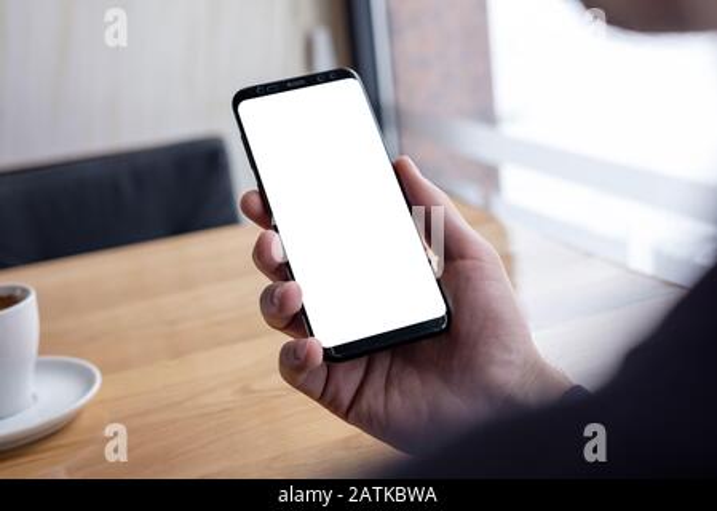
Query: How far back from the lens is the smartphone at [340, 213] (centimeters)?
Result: It's 72.4 centimeters away.
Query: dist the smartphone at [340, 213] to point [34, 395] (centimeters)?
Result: roughly 19.6 centimeters
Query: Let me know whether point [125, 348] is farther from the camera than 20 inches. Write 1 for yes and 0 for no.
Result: 1
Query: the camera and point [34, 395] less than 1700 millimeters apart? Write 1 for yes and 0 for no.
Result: 1
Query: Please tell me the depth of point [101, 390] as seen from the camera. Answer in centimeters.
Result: 79.4 centimeters.
